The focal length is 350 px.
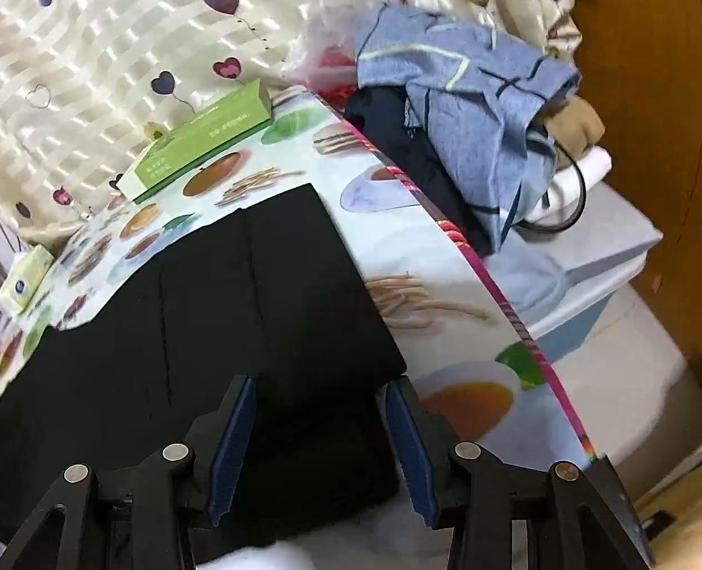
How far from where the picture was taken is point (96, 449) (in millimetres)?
145

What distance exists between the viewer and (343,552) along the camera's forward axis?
9.4 centimetres

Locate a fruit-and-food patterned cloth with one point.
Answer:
(438, 280)

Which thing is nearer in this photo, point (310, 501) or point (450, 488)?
point (450, 488)

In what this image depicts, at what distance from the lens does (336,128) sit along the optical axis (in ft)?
1.034

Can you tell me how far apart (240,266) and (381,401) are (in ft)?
0.384

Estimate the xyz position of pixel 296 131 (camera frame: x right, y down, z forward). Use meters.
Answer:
(-0.056, -0.169, 0.349)

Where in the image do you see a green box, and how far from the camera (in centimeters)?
[201, 139], 39.3 centimeters

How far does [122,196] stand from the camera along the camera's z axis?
0.517 meters

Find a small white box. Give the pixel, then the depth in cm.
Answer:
[23,280], 42.0 cm

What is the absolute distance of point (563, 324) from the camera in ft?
1.603

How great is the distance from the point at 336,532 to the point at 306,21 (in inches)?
25.42

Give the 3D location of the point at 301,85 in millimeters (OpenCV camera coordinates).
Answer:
(-75, -333, 505)

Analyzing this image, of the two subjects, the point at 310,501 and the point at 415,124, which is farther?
the point at 415,124

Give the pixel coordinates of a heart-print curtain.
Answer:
[94,32]

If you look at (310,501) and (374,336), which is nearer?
(310,501)

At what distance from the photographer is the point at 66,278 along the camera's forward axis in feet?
1.266

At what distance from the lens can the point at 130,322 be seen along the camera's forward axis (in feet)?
0.670

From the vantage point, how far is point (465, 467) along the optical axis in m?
0.070

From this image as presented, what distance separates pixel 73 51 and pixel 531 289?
2.691 feet
